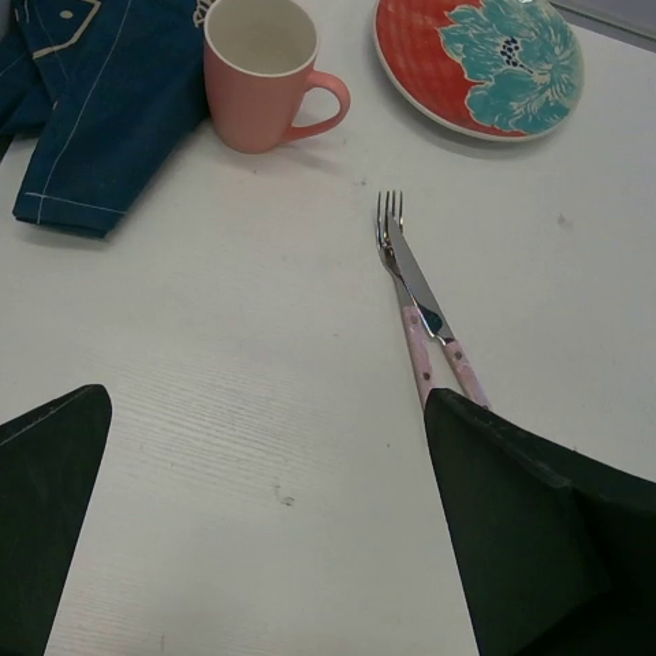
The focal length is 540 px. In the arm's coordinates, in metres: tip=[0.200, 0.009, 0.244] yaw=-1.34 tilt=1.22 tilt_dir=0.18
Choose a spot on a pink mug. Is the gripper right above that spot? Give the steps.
Pink mug: at (260, 41)
Spot straight below the gripper: (225, 470)
Offset right in the image ~ 0.007 m
Offset up in the image ~ 0.302 m
Image right, in the arm's axes = (cos(yaw), sin(yaw)) = (cos(-1.34), sin(-1.34)) = (0.229, -0.973)
Image up, in the arm's axes = (-sin(yaw), cos(yaw)) = (0.973, 0.229)
Move = offset right * image right + offset up * image up = 0.007 * (0.229, -0.973) + 0.302 * (0.973, 0.229) = (0.295, 0.062) m
Goal = tip + move = (0.200, 0.009) + (0.295, 0.062) = (0.495, 0.071) m
Length of the move = sqrt(0.295**2 + 0.062**2) = 0.301 m
Lined up (within 0.02 m)? 0.301 >= 0.02, so no
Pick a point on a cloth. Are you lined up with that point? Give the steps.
Cloth: at (103, 75)
Spot straight below the gripper: (225, 470)
Offset right in the image ~ -0.112 m
Offset up in the image ~ 0.300 m
Image right, in the arm's axes = (cos(yaw), sin(yaw)) = (cos(-1.34), sin(-1.34)) = (0.229, -0.973)
Image up, in the arm's axes = (-sin(yaw), cos(yaw)) = (0.973, 0.229)
Move = offset right * image right + offset up * image up = -0.112 * (0.229, -0.973) + 0.300 * (0.973, 0.229) = (0.266, 0.178) m
Goal = tip + move = (0.200, 0.009) + (0.266, 0.178) = (0.466, 0.187) m
Length of the move = sqrt(0.266**2 + 0.178**2) = 0.320 m
Lined up (within 0.02 m)? 0.320 >= 0.02, so no
